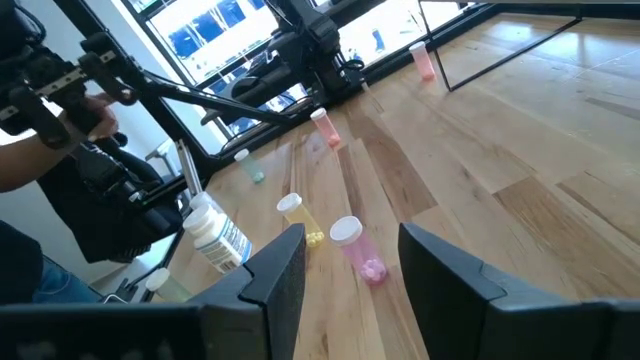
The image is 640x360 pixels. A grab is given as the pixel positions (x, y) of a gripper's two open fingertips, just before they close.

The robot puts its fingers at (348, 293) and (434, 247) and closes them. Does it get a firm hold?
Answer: No

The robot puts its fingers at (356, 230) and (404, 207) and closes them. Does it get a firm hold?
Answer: No

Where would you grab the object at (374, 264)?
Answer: [[336, 268], [383, 236]]

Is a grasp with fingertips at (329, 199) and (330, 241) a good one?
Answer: No

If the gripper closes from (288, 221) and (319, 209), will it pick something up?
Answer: Yes

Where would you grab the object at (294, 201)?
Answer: [[284, 230], [321, 211]]

